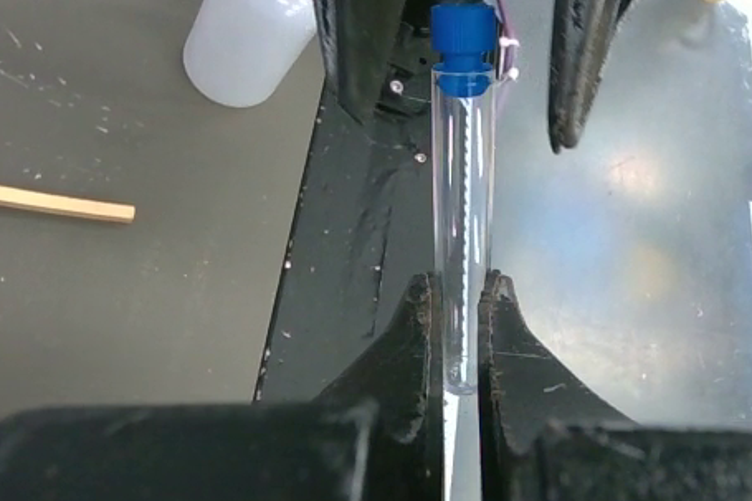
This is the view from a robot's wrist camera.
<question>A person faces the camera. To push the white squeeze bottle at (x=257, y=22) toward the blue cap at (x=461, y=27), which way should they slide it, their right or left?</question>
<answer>left</answer>
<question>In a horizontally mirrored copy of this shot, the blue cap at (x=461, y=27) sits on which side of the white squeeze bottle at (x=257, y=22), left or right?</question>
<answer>left</answer>
